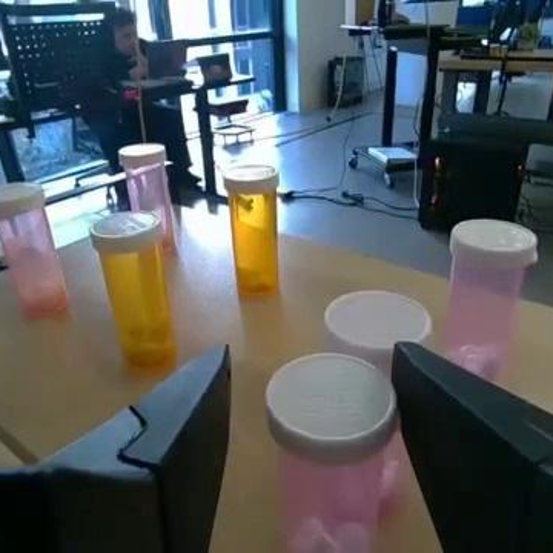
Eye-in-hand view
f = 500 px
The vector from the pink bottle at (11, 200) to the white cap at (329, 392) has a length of 18.3 cm.
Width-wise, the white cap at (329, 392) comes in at 2.4 cm.
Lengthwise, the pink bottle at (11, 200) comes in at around 6.5 cm.
